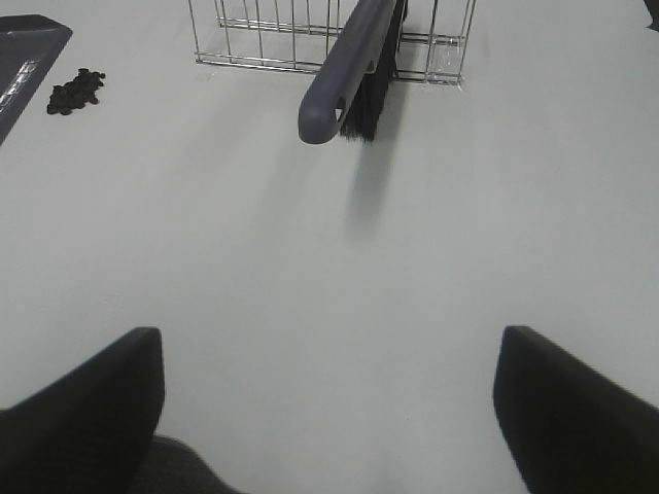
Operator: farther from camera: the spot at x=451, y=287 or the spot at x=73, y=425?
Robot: spot at x=451, y=287
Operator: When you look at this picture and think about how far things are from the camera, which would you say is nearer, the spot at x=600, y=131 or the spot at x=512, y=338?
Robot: spot at x=512, y=338
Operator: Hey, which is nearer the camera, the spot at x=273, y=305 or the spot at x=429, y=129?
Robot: spot at x=273, y=305
